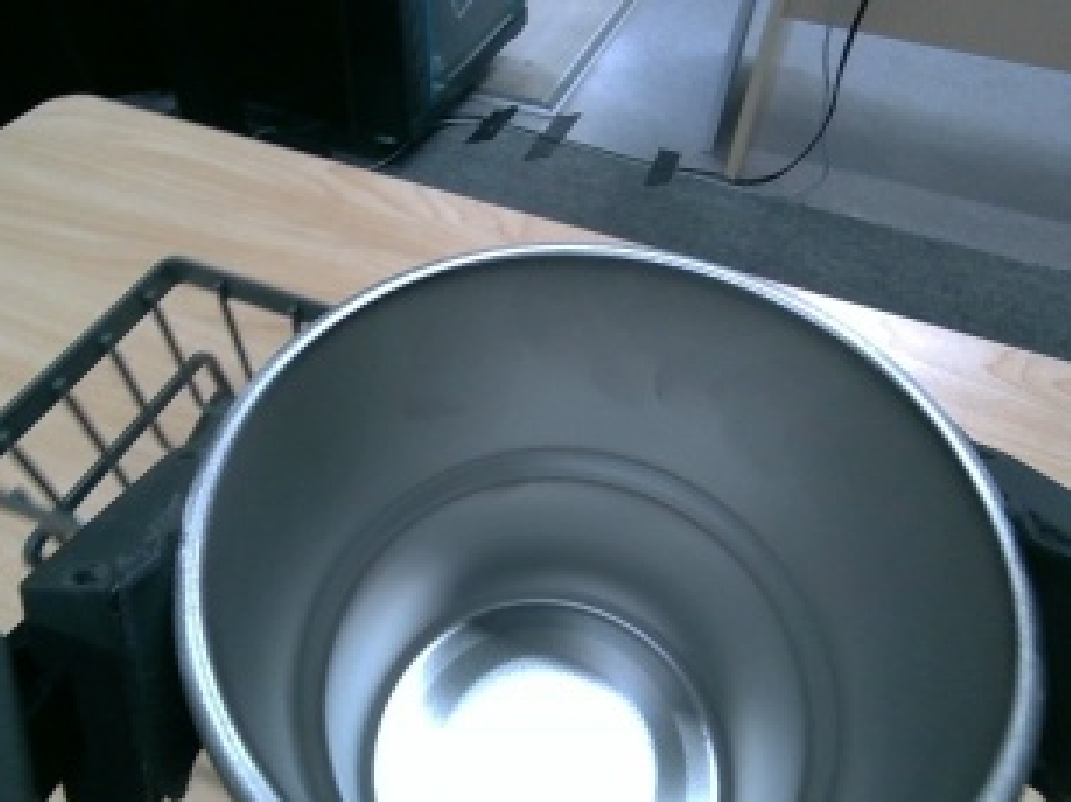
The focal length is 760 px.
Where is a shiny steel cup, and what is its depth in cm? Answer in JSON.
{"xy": [603, 593], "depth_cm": 11.7}
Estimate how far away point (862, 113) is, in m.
1.769
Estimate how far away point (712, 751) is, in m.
0.105
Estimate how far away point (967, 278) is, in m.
1.424
